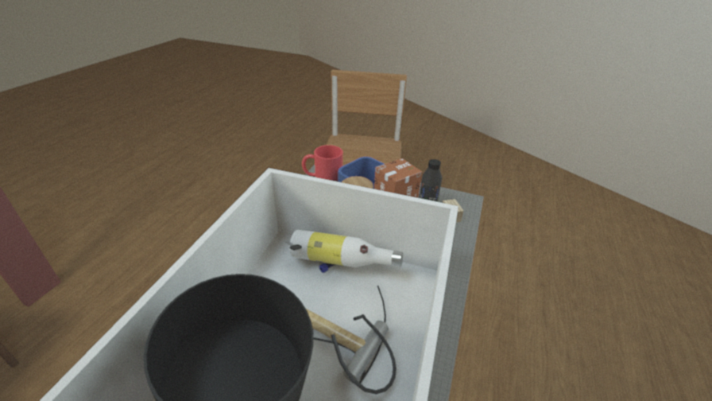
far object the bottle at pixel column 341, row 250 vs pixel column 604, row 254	pixel column 604, row 254
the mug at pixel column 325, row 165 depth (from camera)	0.995 m
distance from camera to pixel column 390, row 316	0.708 m
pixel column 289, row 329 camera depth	0.582 m
